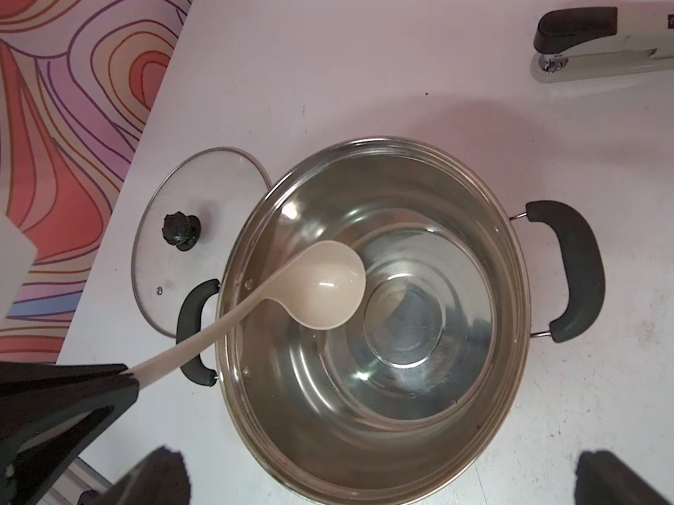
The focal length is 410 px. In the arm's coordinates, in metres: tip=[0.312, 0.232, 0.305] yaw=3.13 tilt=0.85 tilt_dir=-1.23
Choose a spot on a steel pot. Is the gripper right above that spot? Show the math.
Steel pot: at (369, 406)
Spot straight below the gripper: (493, 421)
Gap right in the image: about -0.137 m
Gap up in the image: about 0.001 m
Image right, in the arm's axes = (cos(yaw), sin(yaw)) = (cos(3.13), sin(3.13)) = (-1.000, 0.012)
Image up, in the arm's axes = (-sin(yaw), cos(yaw)) = (-0.012, -1.000)
Move = gap right * image right + gap up * image up = -0.137 * (-1.000, 0.012) + 0.001 * (-0.012, -1.000) = (0.137, -0.003) m
Goal = tip + move = (0.312, 0.232) + (0.137, -0.003) = (0.449, 0.229) m
Distance to move = sqrt(0.137^2 + (-0.003)^2) = 0.137 m
Lined up (within 0.02 m)? 0.137 >= 0.02, so no
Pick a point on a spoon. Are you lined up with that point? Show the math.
Spoon: at (317, 286)
Spot straight below the gripper: (493, 421)
Gap right in the image: about -0.159 m
Gap up in the image: about 0.101 m
Image right, in the arm's axes = (cos(yaw), sin(yaw)) = (cos(3.13), sin(3.13)) = (-1.000, 0.012)
Image up, in the arm's axes = (-sin(yaw), cos(yaw)) = (-0.012, -1.000)
Move = gap right * image right + gap up * image up = -0.159 * (-1.000, 0.012) + 0.101 * (-0.012, -1.000) = (0.158, -0.103) m
Goal = tip + move = (0.312, 0.232) + (0.158, -0.103) = (0.470, 0.129) m
Distance to move = sqrt(0.158^2 + (-0.103)^2) = 0.189 m
Lined up (within 0.02 m)? 0.189 >= 0.02, so no
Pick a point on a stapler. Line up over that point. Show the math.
Stapler: at (599, 41)
Spot straight below the gripper: (493, 421)
Gap right in the image: about 0.105 m
Gap up in the image: about 0.292 m
Image right, in the arm's axes = (cos(yaw), sin(yaw)) = (cos(3.13), sin(3.13)) = (-1.000, 0.012)
Image up, in the arm's axes = (-sin(yaw), cos(yaw)) = (-0.012, -1.000)
Move = gap right * image right + gap up * image up = 0.105 * (-1.000, 0.012) + 0.292 * (-0.012, -1.000) = (-0.109, -0.291) m
Goal = tip + move = (0.312, 0.232) + (-0.109, -0.291) = (0.203, -0.059) m
Distance to move = sqrt((-0.109)^2 + (-0.291)^2) = 0.311 m
Lined up already (within 0.02 m)? 0.311 >= 0.02, so no
